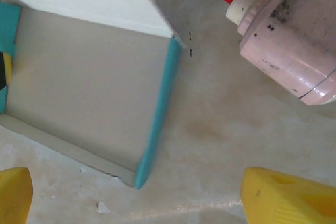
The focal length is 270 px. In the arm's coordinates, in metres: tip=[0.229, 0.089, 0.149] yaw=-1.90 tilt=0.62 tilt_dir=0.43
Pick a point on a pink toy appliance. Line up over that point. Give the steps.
Pink toy appliance: at (300, 40)
Where the gripper would land: (209, 121)
Error right in the picture ~ 0.058 m
Error up in the picture ~ 0.056 m
Picture right, in the arm's axes = (cos(yaw), sin(yaw)) = (cos(-1.90), sin(-1.90)) = (-0.323, -0.946)
Picture up, in the arm's axes = (-sin(yaw), cos(yaw)) = (0.946, -0.323)
Move = error right * picture right + error up * picture up = 0.058 * (-0.323, -0.946) + 0.056 * (0.946, -0.323) = (0.034, -0.073) m
New position = tip + move = (0.229, 0.089) + (0.034, -0.073) = (0.263, 0.016) m
Length of the move = sqrt(0.034**2 + (-0.073)**2) = 0.081 m
Lined up to begin with (within 0.02 m)? 0.081 >= 0.02, so no
